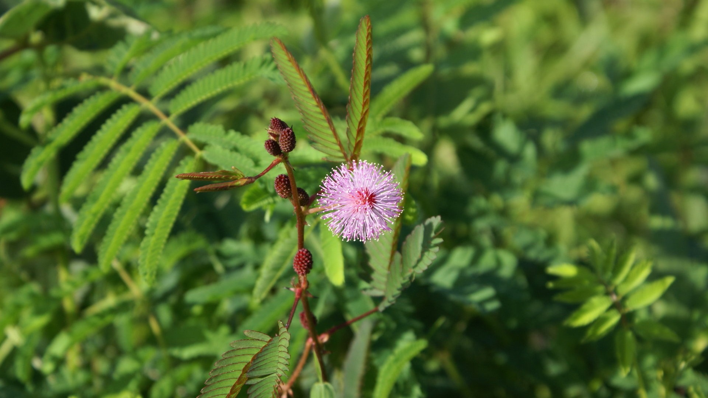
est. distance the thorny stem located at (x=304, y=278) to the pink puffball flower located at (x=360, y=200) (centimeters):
2.2
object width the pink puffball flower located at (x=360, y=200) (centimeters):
1.9
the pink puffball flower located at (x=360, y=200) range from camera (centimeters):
17.6
